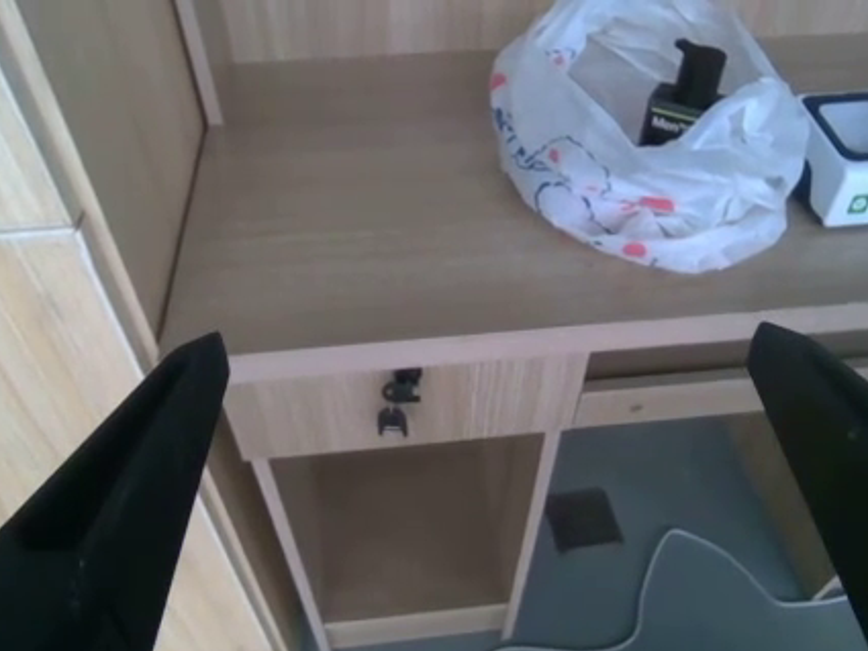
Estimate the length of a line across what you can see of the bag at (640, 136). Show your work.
True size ≈ 23.8 cm
Endpoints: (499, 136), (807, 136)
Size in pixels = 807 - 499 = 308 px
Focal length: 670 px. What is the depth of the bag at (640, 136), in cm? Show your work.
Depth = focal length * true size / size in pixels = 670 * 23.8 / 308 = 51.8 cm
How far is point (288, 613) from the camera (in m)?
0.921
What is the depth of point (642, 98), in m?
0.660
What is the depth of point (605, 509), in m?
1.183
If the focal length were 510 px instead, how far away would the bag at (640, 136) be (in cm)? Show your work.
Depth = focal length * true size / size in pixels = 510 * 23.8 / 308 = 39.4 cm
